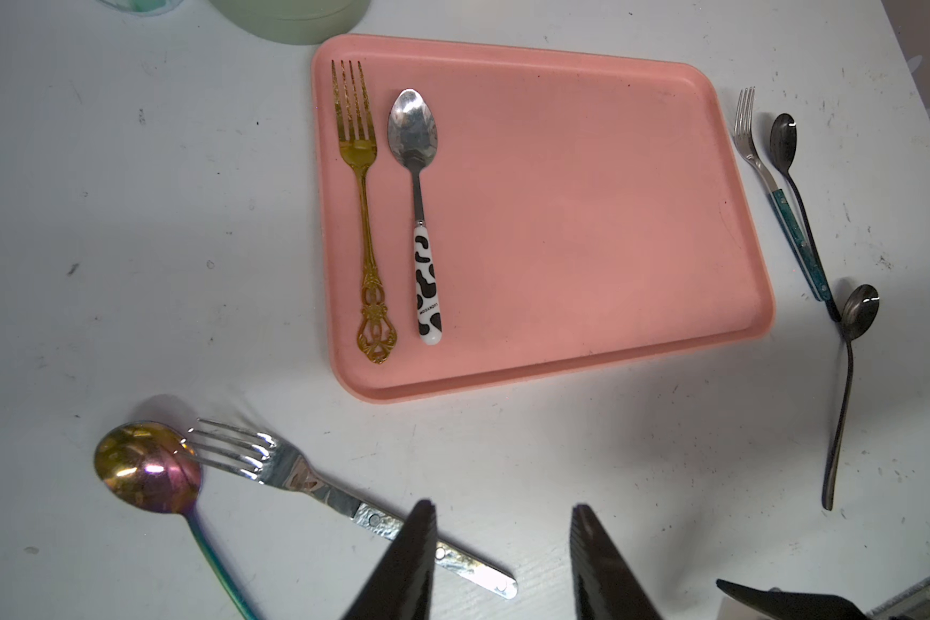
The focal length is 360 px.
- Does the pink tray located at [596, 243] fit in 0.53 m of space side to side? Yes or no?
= yes
